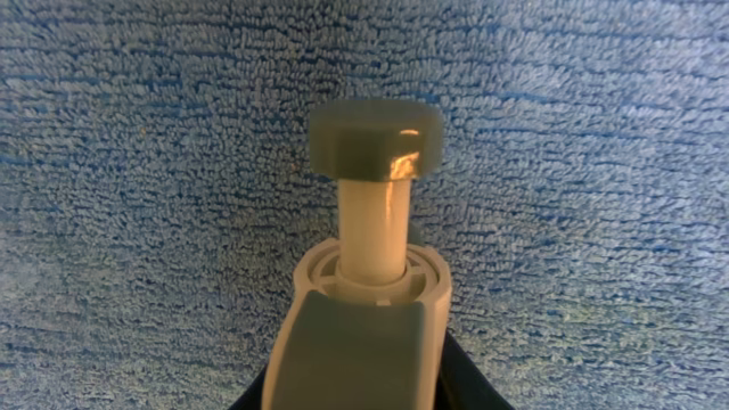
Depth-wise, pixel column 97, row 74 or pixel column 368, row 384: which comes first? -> Pixel column 368, row 384.
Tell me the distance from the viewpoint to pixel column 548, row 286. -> Approximately 4.2 inches.
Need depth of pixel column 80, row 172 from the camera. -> Approximately 4.3 inches.
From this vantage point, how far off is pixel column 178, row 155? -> Approximately 4.1 inches.
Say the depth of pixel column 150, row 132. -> Approximately 4.0 inches.
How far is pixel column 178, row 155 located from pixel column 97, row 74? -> Approximately 1.2 inches.
